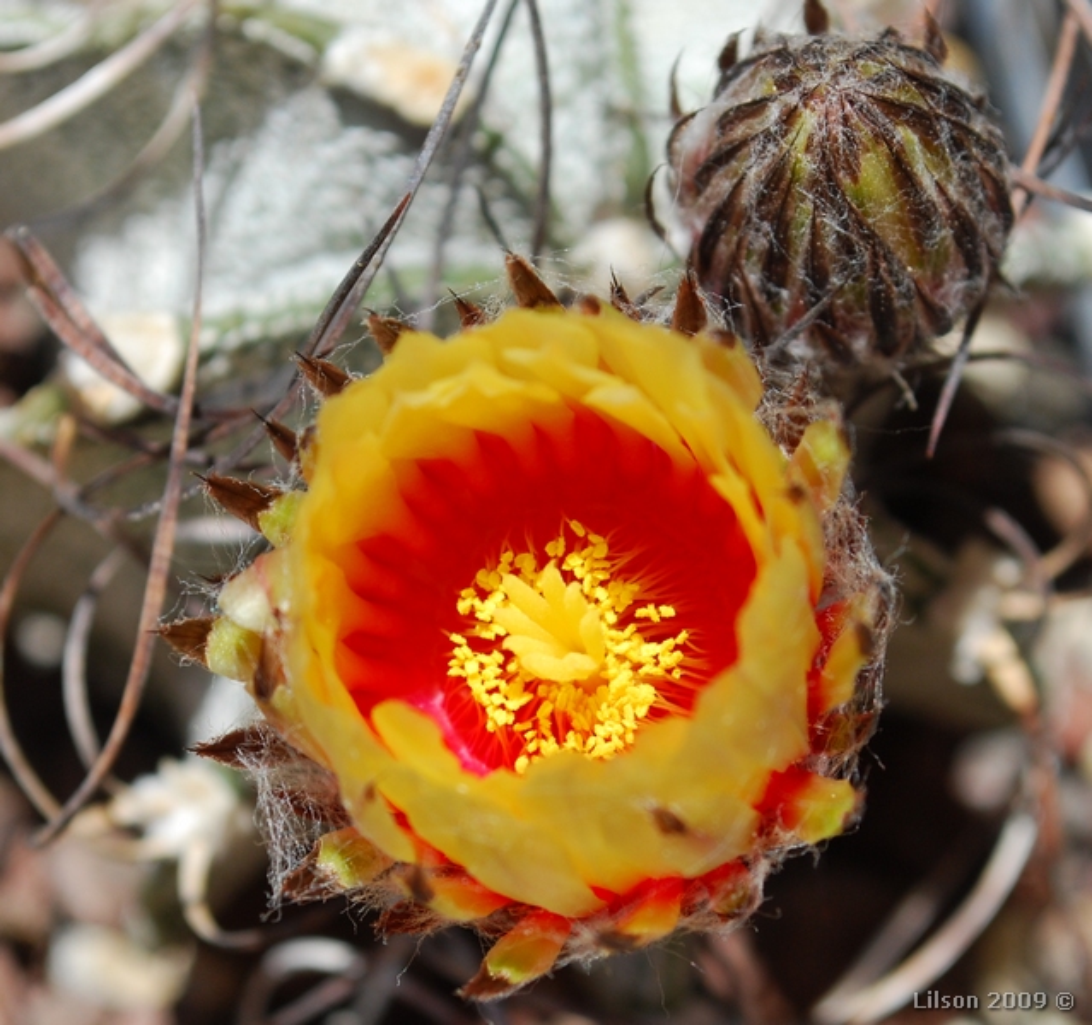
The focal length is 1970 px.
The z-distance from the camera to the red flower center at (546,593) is 13.1 centimetres.
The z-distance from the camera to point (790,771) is 11.5 centimetres.
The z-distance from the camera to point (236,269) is 18.3 centimetres.
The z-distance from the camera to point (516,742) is 13.3 centimetres.
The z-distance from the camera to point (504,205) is 17.2 centimetres.
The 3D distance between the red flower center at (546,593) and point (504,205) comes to 5.2 centimetres.
